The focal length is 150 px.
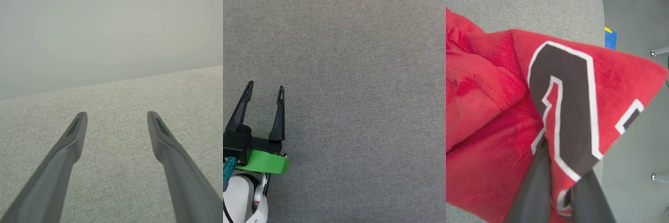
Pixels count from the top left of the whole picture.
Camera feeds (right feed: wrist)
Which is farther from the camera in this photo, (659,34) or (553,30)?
(659,34)

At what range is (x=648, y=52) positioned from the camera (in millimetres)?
1120

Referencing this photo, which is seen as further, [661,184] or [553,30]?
[661,184]

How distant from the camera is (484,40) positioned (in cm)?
13.3

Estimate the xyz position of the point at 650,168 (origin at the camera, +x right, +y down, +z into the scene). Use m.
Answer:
(0.660, 0.405, 1.083)

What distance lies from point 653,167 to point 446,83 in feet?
4.288

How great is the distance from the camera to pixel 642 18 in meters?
1.109

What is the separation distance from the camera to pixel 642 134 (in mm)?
998

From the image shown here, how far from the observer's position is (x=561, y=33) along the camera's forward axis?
0.732 feet

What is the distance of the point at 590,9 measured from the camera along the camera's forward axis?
25.5 centimetres

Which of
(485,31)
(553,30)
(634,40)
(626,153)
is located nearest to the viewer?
(485,31)

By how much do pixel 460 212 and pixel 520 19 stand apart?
0.805 feet

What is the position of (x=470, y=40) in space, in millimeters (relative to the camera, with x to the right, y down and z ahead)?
(-83, -68, 140)

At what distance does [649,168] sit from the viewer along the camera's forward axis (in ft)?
3.522

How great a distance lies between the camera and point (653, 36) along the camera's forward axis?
1138 mm

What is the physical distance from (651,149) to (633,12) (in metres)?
0.980

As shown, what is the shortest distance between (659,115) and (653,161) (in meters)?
0.331
